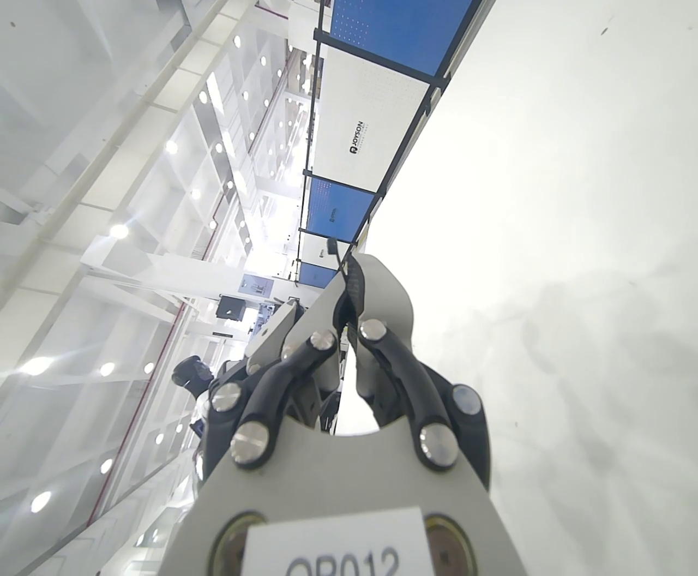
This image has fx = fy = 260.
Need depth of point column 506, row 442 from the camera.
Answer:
14.7 cm
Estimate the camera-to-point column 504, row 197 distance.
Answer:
19.9 cm
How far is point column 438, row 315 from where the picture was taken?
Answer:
25.3 cm
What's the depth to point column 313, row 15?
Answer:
533.3 cm
